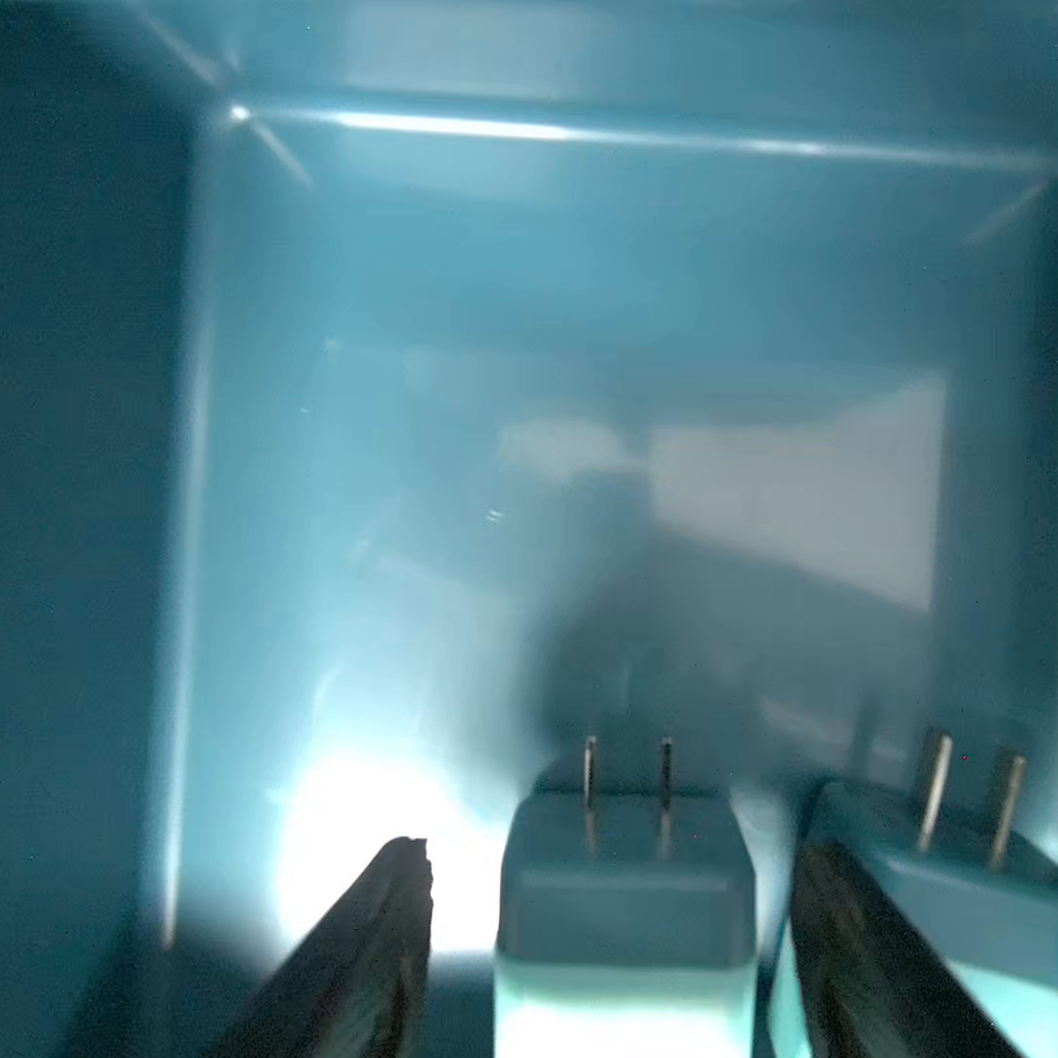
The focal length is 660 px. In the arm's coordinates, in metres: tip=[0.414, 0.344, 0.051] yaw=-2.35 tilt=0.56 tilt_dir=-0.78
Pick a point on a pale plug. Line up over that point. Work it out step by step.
Pale plug: pixel (626, 877)
Where the gripper would land: (627, 852)
Gap right in the picture ≈ 0.000 m
Gap up in the picture ≈ -0.003 m
Picture right, in the arm's axes = (cos(yaw), sin(yaw)) = (cos(-2.35), sin(-2.35)) = (-0.703, -0.711)
Picture up, in the arm's axes = (-sin(yaw), cos(yaw)) = (0.711, -0.703)
Move = gap right * picture right + gap up * picture up = 0.000 * (-0.703, -0.711) + (-0.003) * (0.711, -0.703) = (-0.002, 0.002) m
New position = tip + move = (0.414, 0.344) + (-0.002, 0.002) = (0.412, 0.346) m
Distance to move = sqrt((-0.002)^2 + 0.002^2) = 0.003 m
Lined up to begin with (within 0.02 m)? 0.003 < 0.02, so yes
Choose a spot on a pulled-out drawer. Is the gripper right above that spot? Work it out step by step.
Pulled-out drawer: pixel (16, 433)
Where the gripper would land: (627, 852)
Gap right in the picture ≈ -0.089 m
Gap up in the picture ≈ 0.059 m
Picture right, in the arm's axes = (cos(yaw), sin(yaw)) = (cos(-2.35), sin(-2.35)) = (-0.703, -0.711)
Picture up, in the arm's axes = (-sin(yaw), cos(yaw)) = (0.711, -0.703)
Move = gap right * picture right + gap up * picture up = -0.089 * (-0.703, -0.711) + 0.059 * (0.711, -0.703) = (0.105, 0.022) m
New position = tip + move = (0.414, 0.344) + (0.105, 0.022) = (0.519, 0.366) m
Distance to move = sqrt(0.105^2 + 0.022^2) = 0.107 m
Lined up (within 0.02 m)? 0.107 >= 0.02, so no
